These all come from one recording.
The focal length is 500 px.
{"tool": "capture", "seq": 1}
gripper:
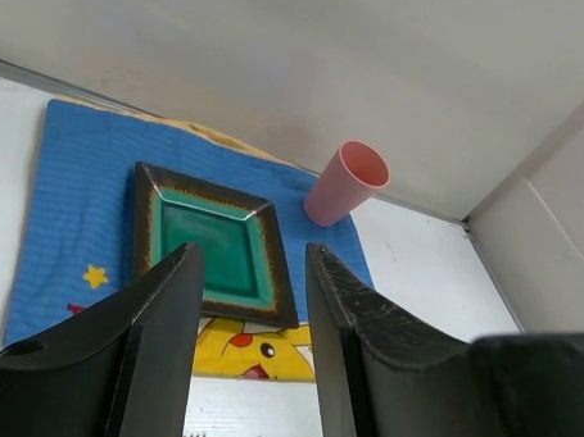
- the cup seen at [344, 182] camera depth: 712mm
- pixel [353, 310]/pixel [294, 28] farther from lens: pixel [294, 28]
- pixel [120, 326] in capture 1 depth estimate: 84mm
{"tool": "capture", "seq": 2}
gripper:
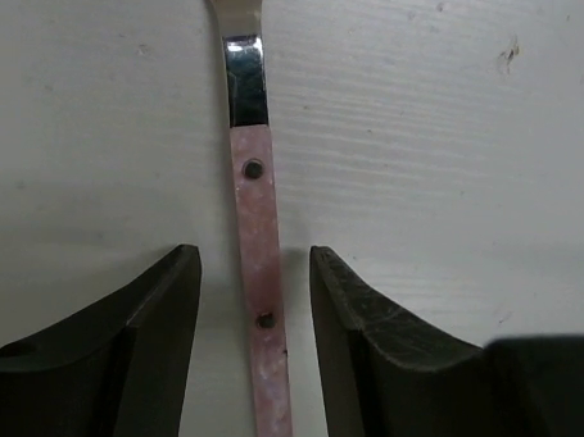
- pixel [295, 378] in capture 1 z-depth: 569mm
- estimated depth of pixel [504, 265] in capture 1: 1045mm
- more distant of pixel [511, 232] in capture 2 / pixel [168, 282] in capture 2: pixel [511, 232] in capture 2
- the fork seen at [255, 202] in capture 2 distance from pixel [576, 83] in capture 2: 111mm
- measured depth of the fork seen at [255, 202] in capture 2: 143mm
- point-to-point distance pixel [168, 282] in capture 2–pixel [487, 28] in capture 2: 120mm
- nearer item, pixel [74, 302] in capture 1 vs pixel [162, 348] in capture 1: pixel [162, 348] in capture 1
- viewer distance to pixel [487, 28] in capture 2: 152mm
